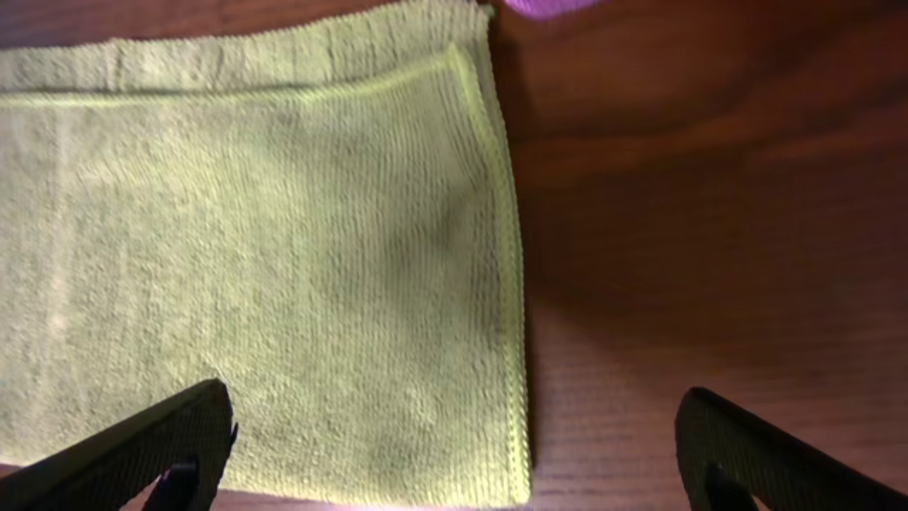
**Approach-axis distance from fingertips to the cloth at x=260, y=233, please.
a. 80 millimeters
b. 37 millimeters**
a.

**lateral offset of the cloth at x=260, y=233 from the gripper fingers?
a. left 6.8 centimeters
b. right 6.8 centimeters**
a.

